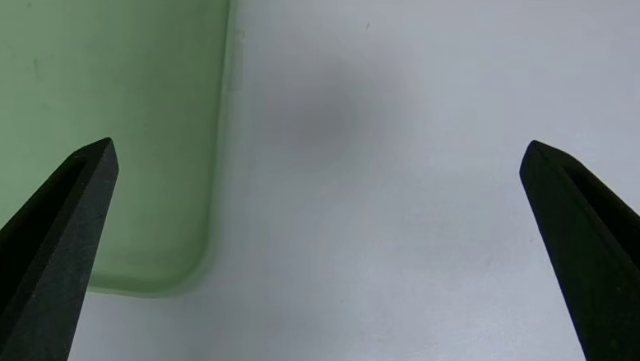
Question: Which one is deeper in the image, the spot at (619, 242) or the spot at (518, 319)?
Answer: The spot at (518, 319).

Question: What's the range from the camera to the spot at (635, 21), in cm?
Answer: 26.9 centimetres.

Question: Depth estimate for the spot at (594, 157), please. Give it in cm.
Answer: 26.8 centimetres.

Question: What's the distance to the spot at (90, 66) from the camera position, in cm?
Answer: 27.4 centimetres.

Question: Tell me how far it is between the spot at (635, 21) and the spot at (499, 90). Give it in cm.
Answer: 7.1 centimetres.

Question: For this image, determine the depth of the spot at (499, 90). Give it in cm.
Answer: 27.0 centimetres.

